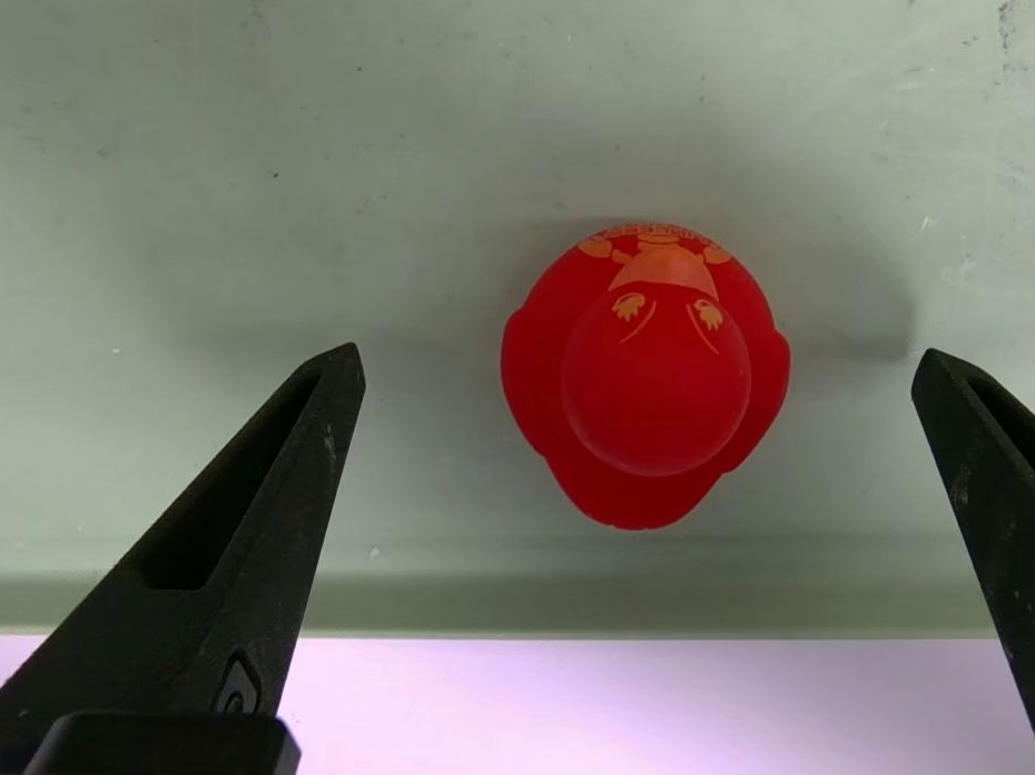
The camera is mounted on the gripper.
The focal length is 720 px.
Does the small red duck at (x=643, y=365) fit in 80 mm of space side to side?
Yes
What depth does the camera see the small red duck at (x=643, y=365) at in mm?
The small red duck at (x=643, y=365) appears at a camera distance of 89 mm.
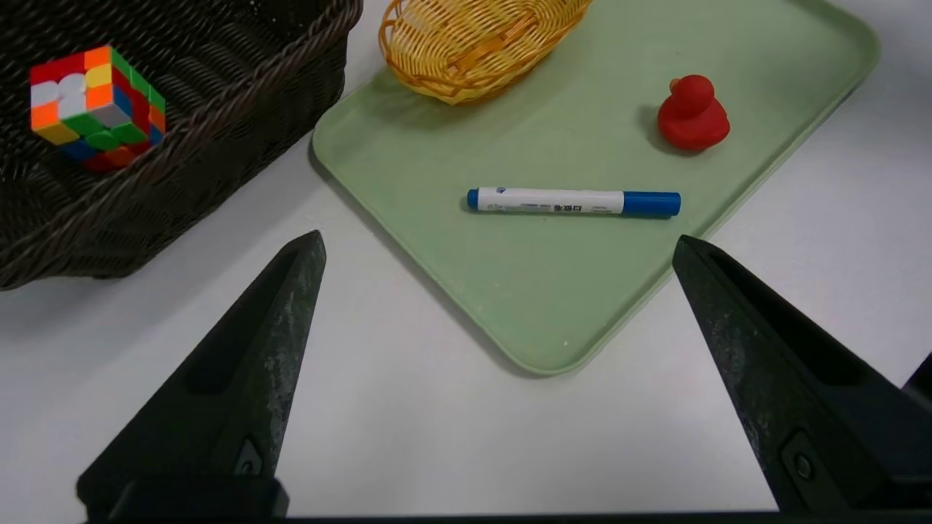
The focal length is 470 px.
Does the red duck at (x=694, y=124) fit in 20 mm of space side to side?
No
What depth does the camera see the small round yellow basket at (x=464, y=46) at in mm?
The small round yellow basket at (x=464, y=46) appears at a camera distance of 367 mm.
